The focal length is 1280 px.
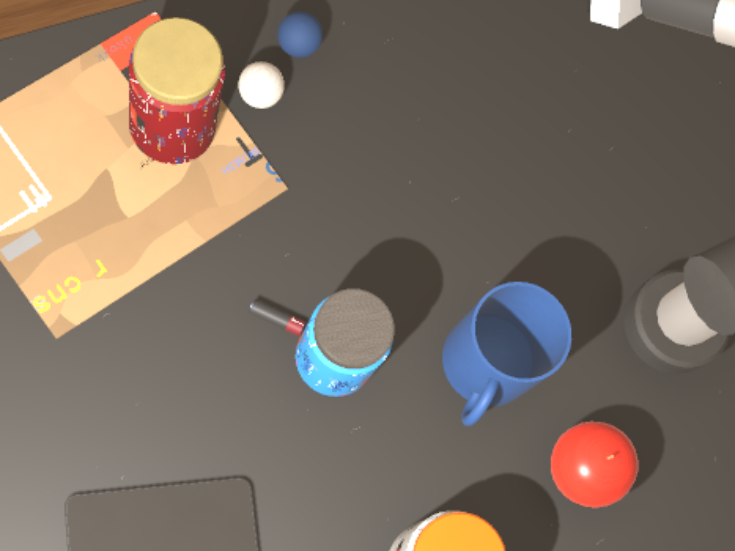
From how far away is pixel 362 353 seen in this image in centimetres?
104.9

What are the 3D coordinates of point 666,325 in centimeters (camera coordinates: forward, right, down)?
(118.1, 27.4, 4.6)

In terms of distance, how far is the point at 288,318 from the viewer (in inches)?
45.37

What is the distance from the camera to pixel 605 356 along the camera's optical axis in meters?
1.212

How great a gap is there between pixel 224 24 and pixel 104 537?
500 millimetres

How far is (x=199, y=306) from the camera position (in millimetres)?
1155

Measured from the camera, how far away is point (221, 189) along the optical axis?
1.189 metres

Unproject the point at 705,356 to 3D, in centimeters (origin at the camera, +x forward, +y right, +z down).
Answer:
(119.2, 31.3, 7.5)

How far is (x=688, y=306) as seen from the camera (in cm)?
113.3

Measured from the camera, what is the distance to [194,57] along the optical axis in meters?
1.069

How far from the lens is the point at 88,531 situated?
107.1 cm

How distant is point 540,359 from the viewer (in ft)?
3.836

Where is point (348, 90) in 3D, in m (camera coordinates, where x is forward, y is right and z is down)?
(1.245, -0.018, -0.177)

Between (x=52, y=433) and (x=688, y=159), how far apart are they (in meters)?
0.670

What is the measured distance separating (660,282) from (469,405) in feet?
0.725
